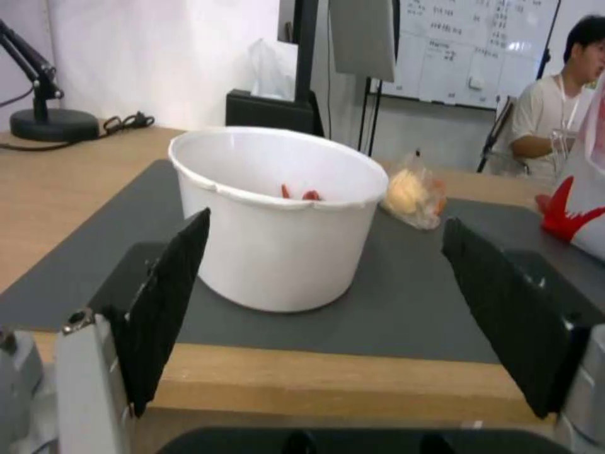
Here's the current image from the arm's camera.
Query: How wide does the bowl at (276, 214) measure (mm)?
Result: 178 mm
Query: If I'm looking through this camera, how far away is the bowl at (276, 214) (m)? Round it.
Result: 0.25 m
